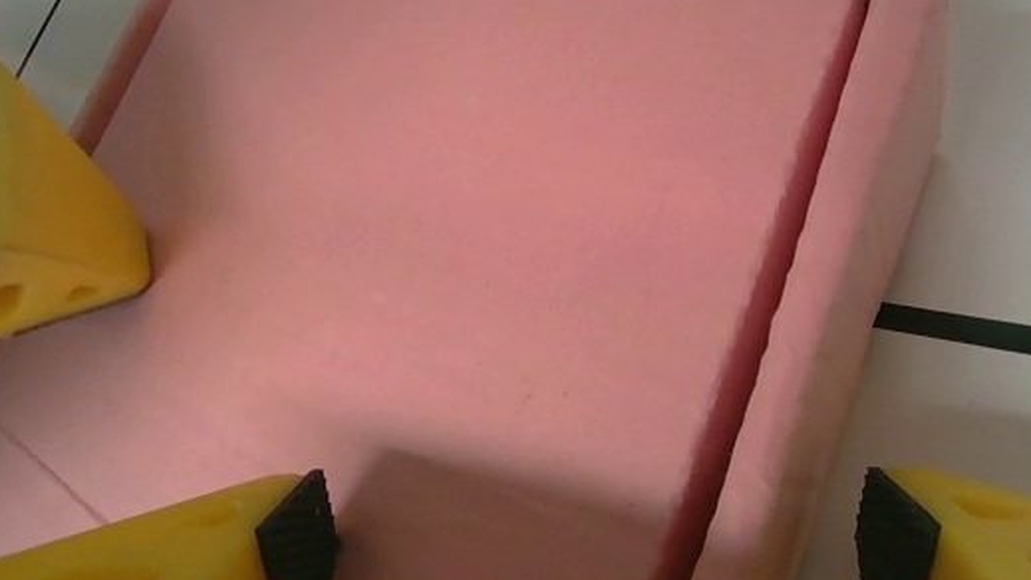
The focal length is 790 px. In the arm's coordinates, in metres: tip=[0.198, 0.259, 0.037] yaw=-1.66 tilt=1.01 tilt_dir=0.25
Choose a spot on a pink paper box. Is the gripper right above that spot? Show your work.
Pink paper box: pixel (527, 235)
Spot straight below the gripper: (595, 514)
Error right in the picture ≈ -0.001 m
Error up in the picture ≈ 0.031 m
Picture right, in the arm's axes = (cos(yaw), sin(yaw)) = (cos(-1.66), sin(-1.66)) = (-0.089, -0.996)
Picture up, in the arm's axes = (-sin(yaw), cos(yaw)) = (0.996, -0.089)
Move = error right × picture right + error up × picture up = -0.001 × (-0.089, -0.996) + 0.031 × (0.996, -0.089) = (0.031, -0.002) m
Target = tip + move = (0.198, 0.259) + (0.031, -0.002) = (0.229, 0.257) m
Length of the move = √(0.031² + (-0.002)²) = 0.031 m
Lined up (within 0.02 m)? 0.031 ≥ 0.02, so no
